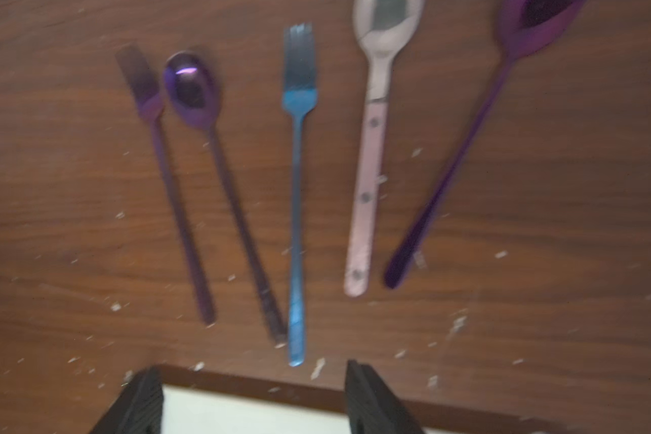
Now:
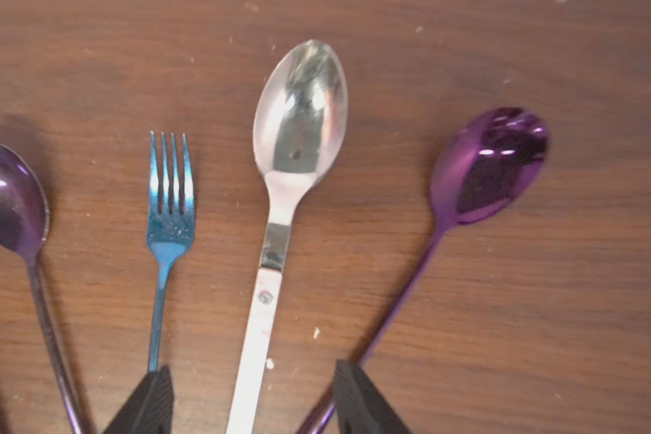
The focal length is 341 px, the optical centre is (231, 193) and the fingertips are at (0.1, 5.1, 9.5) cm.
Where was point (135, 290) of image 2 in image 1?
[278, 141]
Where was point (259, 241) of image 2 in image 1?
[365, 92]
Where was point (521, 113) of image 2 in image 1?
out of view
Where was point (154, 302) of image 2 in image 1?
[291, 145]
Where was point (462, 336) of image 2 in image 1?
[542, 138]
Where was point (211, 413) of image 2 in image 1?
[339, 220]
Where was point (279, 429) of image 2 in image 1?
[394, 226]
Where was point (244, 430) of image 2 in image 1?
[367, 223]
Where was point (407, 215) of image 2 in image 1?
[481, 56]
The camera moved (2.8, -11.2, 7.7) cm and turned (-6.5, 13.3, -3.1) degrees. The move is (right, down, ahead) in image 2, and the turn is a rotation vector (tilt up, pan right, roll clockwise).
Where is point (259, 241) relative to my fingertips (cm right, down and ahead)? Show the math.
In image 1: (365, 92)
Lens distortion: small, but non-square pixels can throw off triangulation
Estimated depth ≈ 17.2 cm
Right of the camera = (x - centre x) * depth / focal length = (259 - 231) * 17.2 / 341 = 1.4 cm
Down from the camera = (y - centre y) * depth / focal length = (241 - 193) * 17.2 / 341 = 2.4 cm
Offset = (right, down, depth) - fingertips = (1.4, 2.4, 17.2) - (0.1, 5.1, 9.5) = (1.3, -2.7, 7.7) cm
Between the fingers? no
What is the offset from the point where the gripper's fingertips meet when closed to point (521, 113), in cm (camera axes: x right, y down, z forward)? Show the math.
In image 1: out of view, so can't triangulate
Estimated depth ≈ 14.4 cm
Right of the camera ≈ 12.2 cm
Down from the camera ≈ -3.1 cm
Offset = (right, down, depth) - fingertips = (12.2, -3.1, 14.4) - (0.1, 5.1, 9.5) = (12.1, -8.2, 4.9) cm
Between the fingers? no
